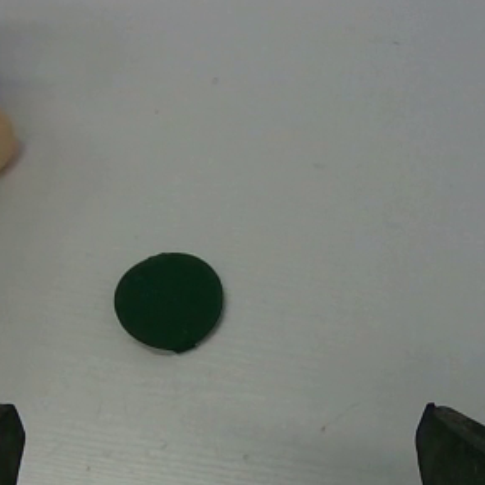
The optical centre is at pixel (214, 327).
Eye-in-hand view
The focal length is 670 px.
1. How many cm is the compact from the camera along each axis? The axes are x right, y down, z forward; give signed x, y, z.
(-2.0, -1.2, 31.5)
